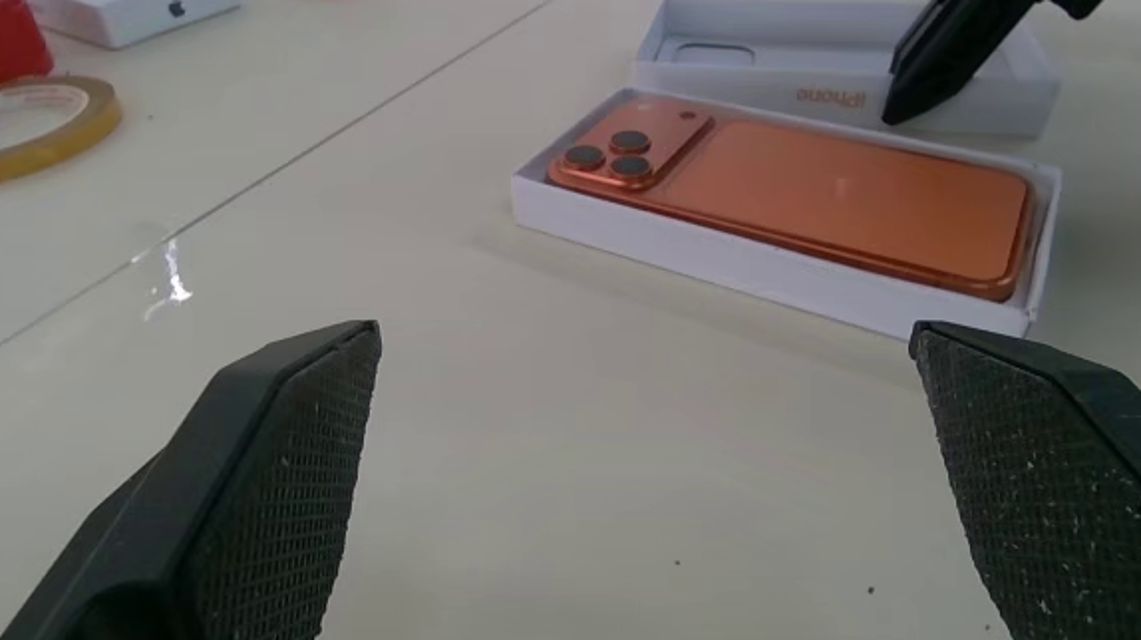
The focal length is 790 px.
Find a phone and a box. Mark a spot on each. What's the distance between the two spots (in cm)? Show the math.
Phone: pixel (957, 233), depth ≈ 24.5 cm
Box: pixel (849, 295), depth ≈ 23.8 cm
Difference across the image ≈ 4.1 cm
Depth difference = 24.5 − 23.8 = 0.7 cm
Distance = √(difference across the image² + depth difference²) = √(4.1² + 0.7²) = 4.2 cm
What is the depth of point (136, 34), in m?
0.488
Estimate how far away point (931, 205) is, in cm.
25.9
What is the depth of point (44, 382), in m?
0.239
